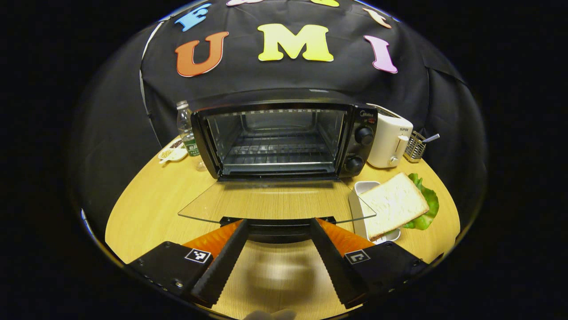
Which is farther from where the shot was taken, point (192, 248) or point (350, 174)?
point (350, 174)

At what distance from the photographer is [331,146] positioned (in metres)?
0.285

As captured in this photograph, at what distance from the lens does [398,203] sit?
157 mm

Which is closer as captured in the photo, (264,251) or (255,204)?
(264,251)

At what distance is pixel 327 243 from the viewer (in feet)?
0.304

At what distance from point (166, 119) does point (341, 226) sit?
36.23 inches

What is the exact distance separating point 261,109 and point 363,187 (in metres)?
0.249

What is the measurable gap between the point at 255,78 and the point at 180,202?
0.570m

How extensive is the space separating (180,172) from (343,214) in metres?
0.442

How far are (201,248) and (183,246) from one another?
0.049ft

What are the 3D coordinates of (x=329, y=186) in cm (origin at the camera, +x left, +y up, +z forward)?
(-10.1, -5.8, 29.2)

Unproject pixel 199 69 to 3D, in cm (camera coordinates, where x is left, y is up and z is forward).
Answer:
(38.6, 49.3, 42.7)

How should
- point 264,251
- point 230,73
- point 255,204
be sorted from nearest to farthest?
point 264,251 < point 255,204 < point 230,73

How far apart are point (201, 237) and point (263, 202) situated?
178 millimetres

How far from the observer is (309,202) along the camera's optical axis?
0.860 ft

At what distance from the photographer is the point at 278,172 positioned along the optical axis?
286 mm

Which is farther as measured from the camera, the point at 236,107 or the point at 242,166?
the point at 242,166

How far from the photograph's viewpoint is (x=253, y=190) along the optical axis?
29.5 cm

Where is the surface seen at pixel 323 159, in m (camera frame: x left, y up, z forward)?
(-0.089, 0.009, 0.299)

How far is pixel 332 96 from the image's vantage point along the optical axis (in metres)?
0.242

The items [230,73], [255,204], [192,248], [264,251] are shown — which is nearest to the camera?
[192,248]

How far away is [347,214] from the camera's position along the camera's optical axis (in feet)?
0.746

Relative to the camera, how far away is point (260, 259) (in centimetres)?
17.0
